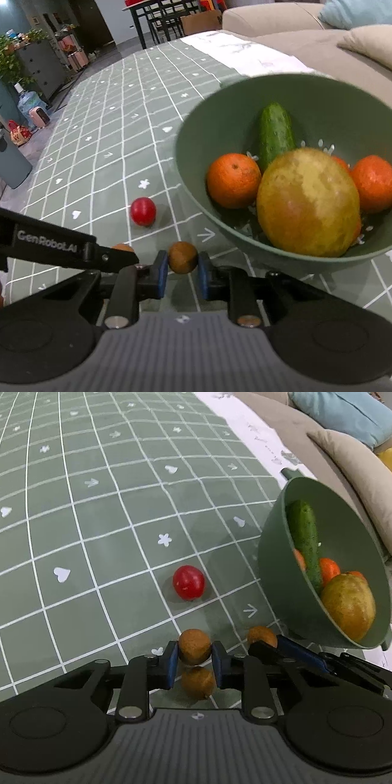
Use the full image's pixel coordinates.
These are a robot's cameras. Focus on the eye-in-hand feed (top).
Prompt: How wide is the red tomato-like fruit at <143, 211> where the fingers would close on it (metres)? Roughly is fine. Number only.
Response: 0.03

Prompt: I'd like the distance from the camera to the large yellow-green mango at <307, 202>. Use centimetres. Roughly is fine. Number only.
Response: 9

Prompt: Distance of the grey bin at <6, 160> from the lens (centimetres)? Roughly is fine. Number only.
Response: 115

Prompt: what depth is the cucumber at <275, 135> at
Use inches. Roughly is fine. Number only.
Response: 7

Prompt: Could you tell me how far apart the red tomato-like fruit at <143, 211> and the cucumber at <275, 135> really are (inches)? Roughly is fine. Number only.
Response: 5

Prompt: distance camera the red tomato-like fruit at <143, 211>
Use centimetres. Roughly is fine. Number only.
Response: 21

